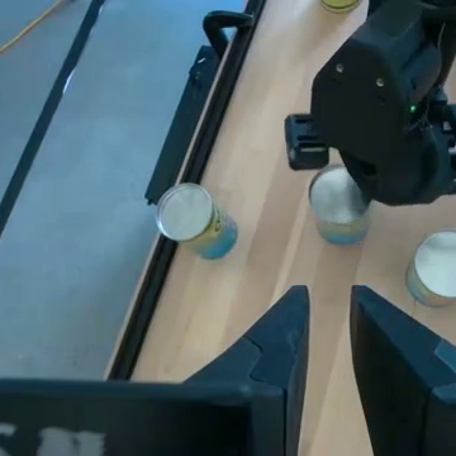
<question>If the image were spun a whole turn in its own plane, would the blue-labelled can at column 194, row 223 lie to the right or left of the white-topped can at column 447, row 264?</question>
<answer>left</answer>
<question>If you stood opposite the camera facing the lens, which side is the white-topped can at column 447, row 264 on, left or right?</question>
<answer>left</answer>
